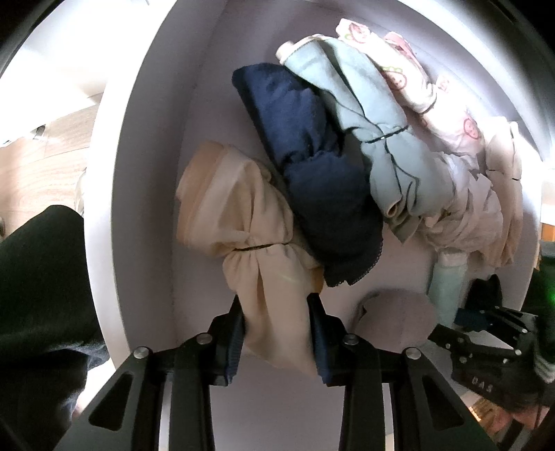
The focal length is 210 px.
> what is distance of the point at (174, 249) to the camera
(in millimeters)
About 147 millimeters
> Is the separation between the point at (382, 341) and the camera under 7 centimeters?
No
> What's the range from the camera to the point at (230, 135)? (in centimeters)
About 13.8 centimeters
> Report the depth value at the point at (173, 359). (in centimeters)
About 6.3 centimeters
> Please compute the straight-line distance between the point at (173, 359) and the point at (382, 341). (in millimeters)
About 183 millimeters
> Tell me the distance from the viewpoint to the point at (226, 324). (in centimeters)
About 8.3 centimeters
